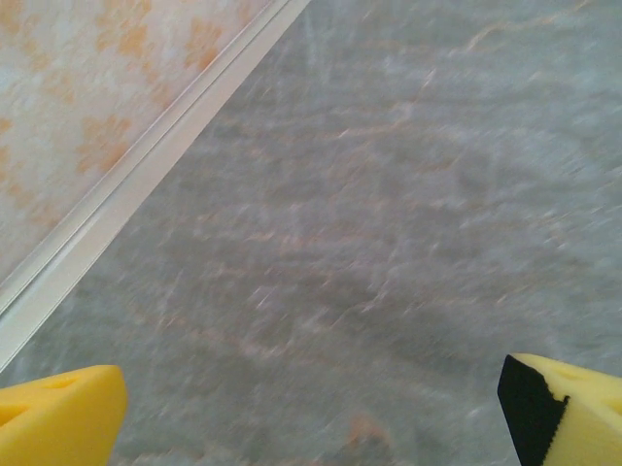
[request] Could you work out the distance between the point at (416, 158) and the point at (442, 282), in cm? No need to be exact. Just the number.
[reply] 8
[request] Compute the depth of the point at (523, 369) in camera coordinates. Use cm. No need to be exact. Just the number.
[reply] 8
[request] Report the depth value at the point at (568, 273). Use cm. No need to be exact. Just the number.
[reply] 18
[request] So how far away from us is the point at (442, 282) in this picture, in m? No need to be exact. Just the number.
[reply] 0.19
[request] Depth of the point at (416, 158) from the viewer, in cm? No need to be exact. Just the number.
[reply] 23
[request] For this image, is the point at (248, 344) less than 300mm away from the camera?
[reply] yes
